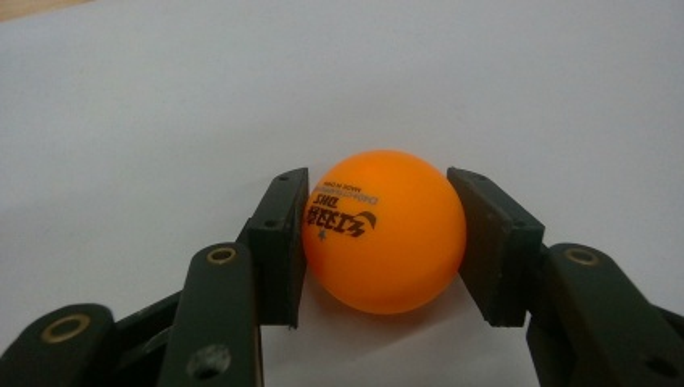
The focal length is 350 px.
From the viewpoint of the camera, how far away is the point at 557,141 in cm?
12.7

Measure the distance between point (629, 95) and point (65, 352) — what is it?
0.187 metres

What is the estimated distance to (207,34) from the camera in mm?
159

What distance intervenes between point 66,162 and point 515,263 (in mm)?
148

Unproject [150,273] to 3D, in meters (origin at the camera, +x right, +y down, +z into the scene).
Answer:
(-0.058, 0.024, 0.105)

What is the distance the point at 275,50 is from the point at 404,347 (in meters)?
0.128

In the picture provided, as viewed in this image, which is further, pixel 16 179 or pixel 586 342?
pixel 16 179

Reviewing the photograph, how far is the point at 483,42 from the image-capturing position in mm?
153

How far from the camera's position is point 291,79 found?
5.65 inches

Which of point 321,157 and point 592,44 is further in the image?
point 592,44

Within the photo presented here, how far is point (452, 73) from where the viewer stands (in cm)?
14.4

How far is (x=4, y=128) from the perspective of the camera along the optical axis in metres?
0.135

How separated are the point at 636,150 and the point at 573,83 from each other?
3.6cm

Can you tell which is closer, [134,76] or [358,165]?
[358,165]

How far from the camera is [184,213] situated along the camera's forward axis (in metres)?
0.115

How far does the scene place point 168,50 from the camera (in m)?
0.154

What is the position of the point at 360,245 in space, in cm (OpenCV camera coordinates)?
(0.3, 1.0, 6.4)

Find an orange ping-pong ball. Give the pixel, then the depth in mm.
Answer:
[384, 234], 63 mm
